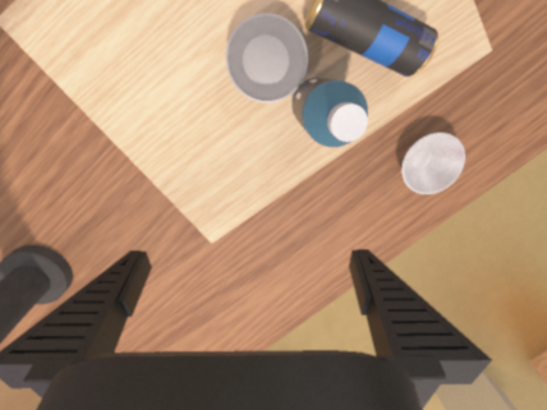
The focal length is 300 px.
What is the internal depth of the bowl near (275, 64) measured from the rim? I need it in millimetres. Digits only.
31
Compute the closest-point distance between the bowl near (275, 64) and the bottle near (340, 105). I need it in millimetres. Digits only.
5
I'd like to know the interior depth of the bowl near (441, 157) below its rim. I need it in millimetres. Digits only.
30
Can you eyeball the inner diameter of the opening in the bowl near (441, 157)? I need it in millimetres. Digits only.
76
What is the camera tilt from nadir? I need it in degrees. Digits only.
25
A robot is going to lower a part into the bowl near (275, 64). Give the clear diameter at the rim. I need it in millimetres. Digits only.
82
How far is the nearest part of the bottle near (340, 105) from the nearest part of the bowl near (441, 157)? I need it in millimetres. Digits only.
93
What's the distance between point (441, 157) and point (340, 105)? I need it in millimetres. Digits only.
230
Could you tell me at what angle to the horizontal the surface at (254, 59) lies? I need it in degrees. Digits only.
0
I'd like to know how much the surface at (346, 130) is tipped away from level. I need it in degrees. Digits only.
0
